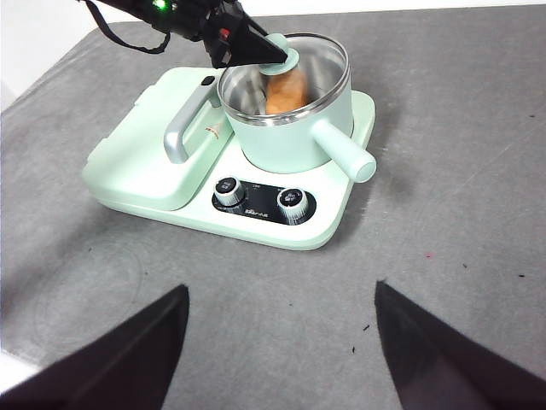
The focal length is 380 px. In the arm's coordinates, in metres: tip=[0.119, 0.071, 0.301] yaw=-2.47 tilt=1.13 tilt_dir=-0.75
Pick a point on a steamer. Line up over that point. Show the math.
Steamer: at (286, 141)
Where the gripper would land: below the image
Offset right in the image ≈ -0.040 m
Offset up in the image ≈ 0.282 m
Image right, in the arm's axes = (cos(yaw), sin(yaw)) = (cos(-2.47), sin(-2.47)) = (-0.783, -0.622)
Image up, in the arm's axes = (-sin(yaw), cos(yaw)) = (0.622, -0.783)
Move = offset right × image right + offset up × image up = -0.040 × (-0.783, -0.622) + 0.282 × (0.622, -0.783) = (0.207, -0.196) m
Goal = tip + move = (0.119, 0.071) + (0.207, -0.196) = (0.326, -0.125) m
Length of the move = √(0.207² + (-0.196)²) = 0.285 m
Lined up already (within 0.02 m)? 0.285 ≥ 0.02, so no
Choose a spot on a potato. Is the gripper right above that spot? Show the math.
Potato: at (286, 90)
Where the gripper would land: below the image
Offset right in the image ≈ -0.031 m
Offset up in the image ≈ 0.332 m
Image right, in the arm's axes = (cos(yaw), sin(yaw)) = (cos(-2.47), sin(-2.47)) = (-0.783, -0.622)
Image up, in the arm's axes = (-sin(yaw), cos(yaw)) = (0.622, -0.783)
Move = offset right × image right + offset up × image up = -0.031 × (-0.783, -0.622) + 0.332 × (0.622, -0.783) = (0.231, -0.241) m
Goal = tip + move = (0.119, 0.071) + (0.231, -0.241) = (0.350, -0.170) m
Length of the move = √(0.231² + (-0.241)²) = 0.334 m
Lined up (within 0.02 m)? 0.334 ≥ 0.02, so no
